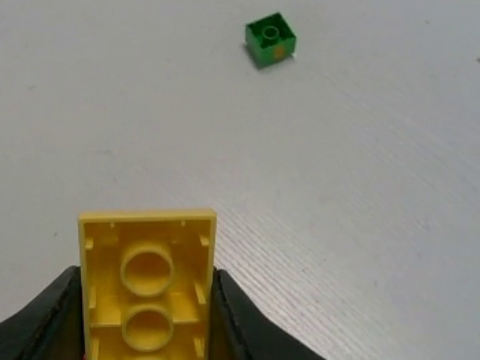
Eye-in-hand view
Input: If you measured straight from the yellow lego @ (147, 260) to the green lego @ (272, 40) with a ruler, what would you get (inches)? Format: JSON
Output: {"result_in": 14.0}
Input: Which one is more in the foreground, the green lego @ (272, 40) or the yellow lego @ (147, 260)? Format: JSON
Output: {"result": "yellow lego"}
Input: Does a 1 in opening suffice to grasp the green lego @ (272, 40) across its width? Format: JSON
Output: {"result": false}
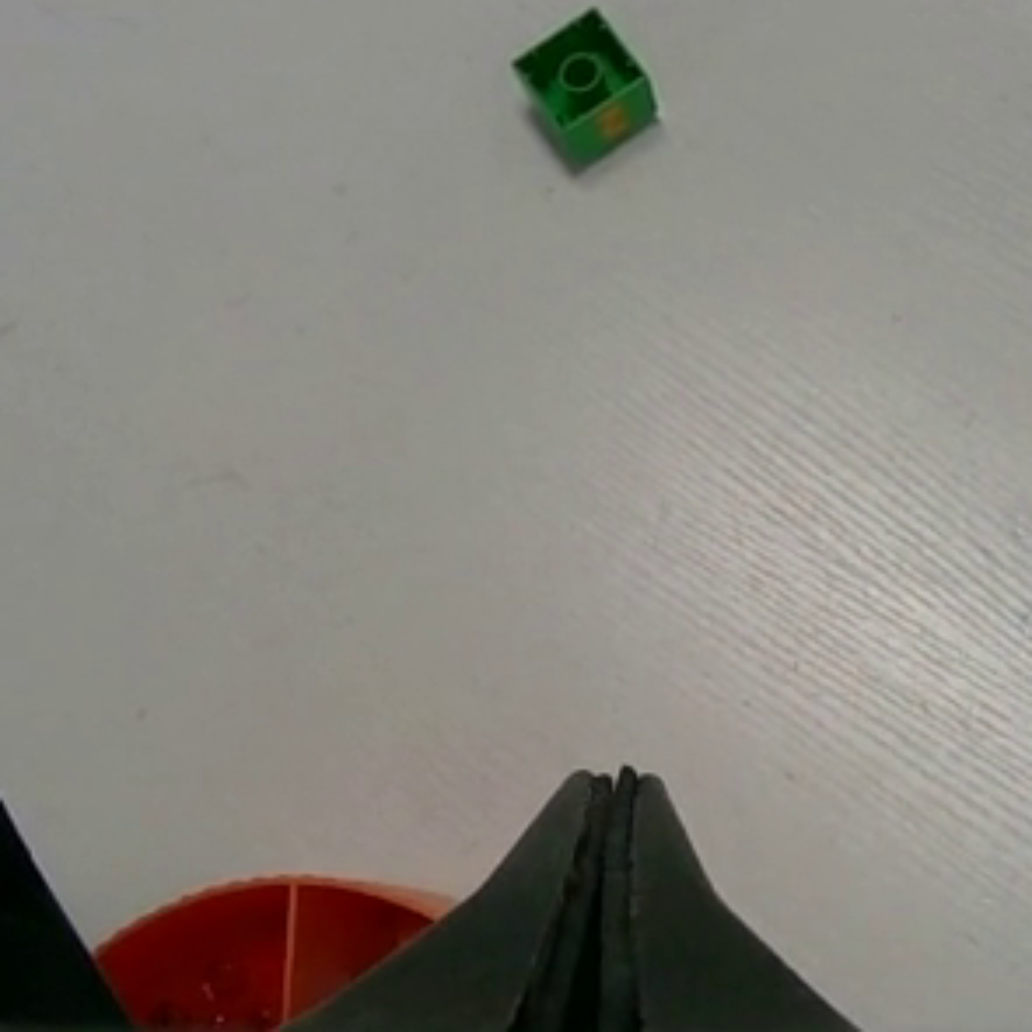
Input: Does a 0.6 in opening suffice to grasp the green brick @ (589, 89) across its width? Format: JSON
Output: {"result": false}
